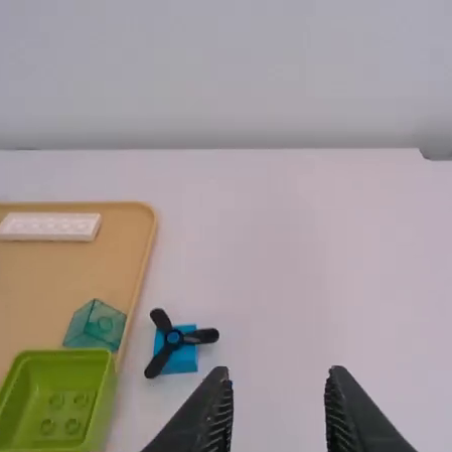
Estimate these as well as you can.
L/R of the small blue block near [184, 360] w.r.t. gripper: left
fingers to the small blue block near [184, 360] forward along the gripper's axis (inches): 6.0
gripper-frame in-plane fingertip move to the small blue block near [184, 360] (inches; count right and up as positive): [-2.7, -5.2]
